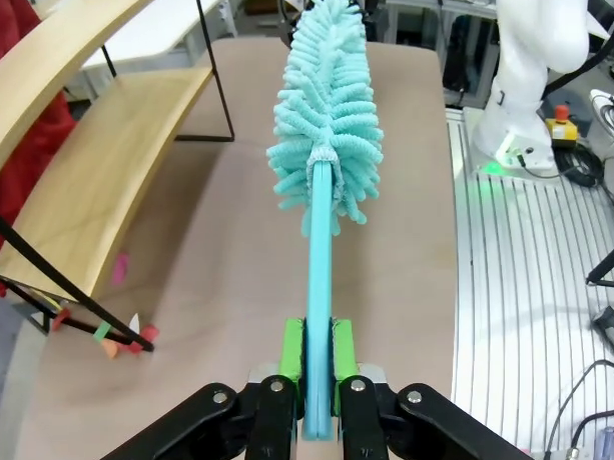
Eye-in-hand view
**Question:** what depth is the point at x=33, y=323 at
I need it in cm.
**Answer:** 110.3 centimeters.

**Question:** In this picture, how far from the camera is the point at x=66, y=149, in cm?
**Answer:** 44.7 centimeters.

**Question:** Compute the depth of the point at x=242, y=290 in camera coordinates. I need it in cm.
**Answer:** 48.8 centimeters.

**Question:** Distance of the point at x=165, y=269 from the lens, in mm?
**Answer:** 514 millimeters.

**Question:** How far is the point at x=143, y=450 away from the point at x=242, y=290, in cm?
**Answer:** 41.8 centimeters.

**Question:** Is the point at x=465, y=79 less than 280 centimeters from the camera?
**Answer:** Yes.

